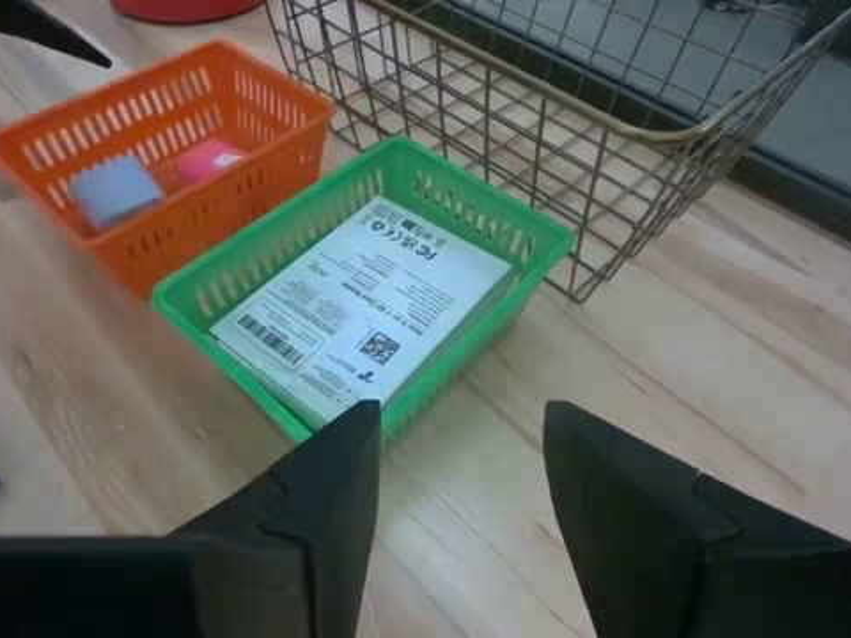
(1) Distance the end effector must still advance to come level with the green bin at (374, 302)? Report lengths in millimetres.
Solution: 151 millimetres
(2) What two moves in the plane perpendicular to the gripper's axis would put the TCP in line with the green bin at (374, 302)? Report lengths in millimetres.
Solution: 27 millimetres left / 26 millimetres down
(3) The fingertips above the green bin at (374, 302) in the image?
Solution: no
